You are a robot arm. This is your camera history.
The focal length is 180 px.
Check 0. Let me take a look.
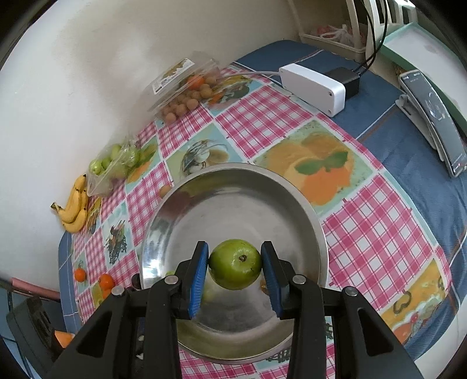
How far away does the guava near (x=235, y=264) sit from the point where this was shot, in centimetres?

10.1 centimetres

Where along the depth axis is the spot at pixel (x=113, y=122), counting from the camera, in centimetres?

38.2 centimetres

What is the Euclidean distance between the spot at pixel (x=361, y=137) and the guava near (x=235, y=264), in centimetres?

22.7 centimetres

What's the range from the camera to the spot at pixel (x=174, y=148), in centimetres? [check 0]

32.4 centimetres

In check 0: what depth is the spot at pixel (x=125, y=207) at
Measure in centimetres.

33.7 centimetres

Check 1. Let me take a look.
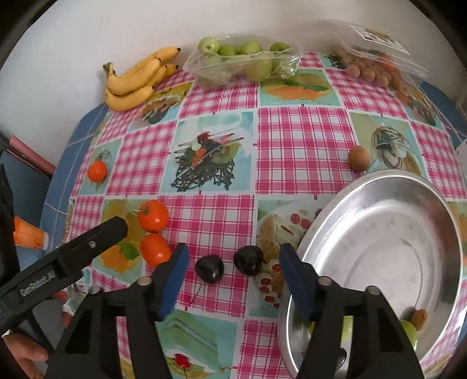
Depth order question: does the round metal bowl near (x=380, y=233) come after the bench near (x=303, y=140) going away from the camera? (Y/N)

N

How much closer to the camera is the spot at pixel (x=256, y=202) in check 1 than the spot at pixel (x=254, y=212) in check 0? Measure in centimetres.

3.4 centimetres

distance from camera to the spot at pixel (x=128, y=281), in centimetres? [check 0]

26.6 centimetres

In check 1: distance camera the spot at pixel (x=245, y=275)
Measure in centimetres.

16.0 centimetres

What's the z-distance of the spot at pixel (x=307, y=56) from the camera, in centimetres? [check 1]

24.9 centimetres

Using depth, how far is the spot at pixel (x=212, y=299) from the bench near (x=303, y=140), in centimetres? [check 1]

20.1 centimetres

